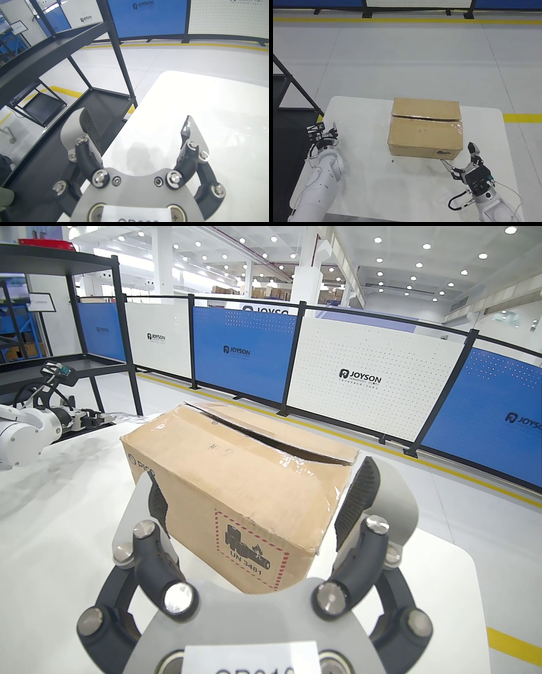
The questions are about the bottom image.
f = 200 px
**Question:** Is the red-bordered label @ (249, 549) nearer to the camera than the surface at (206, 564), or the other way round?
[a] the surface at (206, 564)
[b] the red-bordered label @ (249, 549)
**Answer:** [b] the red-bordered label @ (249, 549)

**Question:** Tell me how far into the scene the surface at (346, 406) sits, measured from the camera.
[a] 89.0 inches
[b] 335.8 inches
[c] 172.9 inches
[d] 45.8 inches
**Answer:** [a] 89.0 inches

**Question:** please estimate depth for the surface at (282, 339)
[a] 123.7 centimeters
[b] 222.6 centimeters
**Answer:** [b] 222.6 centimeters

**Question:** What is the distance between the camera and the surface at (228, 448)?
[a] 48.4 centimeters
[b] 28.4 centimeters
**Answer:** [b] 28.4 centimeters

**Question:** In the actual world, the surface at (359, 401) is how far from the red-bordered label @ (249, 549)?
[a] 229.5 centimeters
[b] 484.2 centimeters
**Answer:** [a] 229.5 centimeters

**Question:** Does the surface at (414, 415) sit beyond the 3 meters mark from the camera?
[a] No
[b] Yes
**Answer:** [a] No

